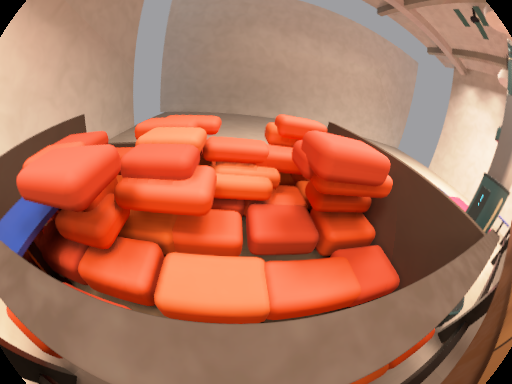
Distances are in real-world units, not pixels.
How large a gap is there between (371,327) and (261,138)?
3309mm

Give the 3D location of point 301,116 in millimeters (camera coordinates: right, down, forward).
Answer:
(1597, -2650, 5816)

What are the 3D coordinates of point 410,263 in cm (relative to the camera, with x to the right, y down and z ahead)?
(76.8, 35.5, 61.3)

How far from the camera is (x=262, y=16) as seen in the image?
378.8cm

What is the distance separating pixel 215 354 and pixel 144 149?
0.845 meters

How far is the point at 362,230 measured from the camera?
905mm

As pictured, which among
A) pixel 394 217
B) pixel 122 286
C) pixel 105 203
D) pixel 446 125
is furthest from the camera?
pixel 446 125

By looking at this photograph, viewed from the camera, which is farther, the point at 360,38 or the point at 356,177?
the point at 360,38

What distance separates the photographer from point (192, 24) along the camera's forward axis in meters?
3.707

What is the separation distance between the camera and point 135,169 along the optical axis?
2.100 ft

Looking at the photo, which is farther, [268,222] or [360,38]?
[360,38]

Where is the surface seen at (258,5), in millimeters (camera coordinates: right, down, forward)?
(80, -5944, 3534)

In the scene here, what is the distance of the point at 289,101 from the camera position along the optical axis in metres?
5.503

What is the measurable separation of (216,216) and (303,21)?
6.708 m

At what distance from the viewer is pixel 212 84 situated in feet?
16.320

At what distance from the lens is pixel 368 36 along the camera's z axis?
4.026 m

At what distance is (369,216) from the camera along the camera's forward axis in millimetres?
988

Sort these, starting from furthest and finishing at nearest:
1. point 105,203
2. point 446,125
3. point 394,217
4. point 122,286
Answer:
point 446,125
point 394,217
point 105,203
point 122,286

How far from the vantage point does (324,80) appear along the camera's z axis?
16.788ft

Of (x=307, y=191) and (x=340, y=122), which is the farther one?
(x=340, y=122)

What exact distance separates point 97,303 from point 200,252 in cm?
81.3

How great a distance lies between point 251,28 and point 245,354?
6563 mm

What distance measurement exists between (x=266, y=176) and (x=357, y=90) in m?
6.767
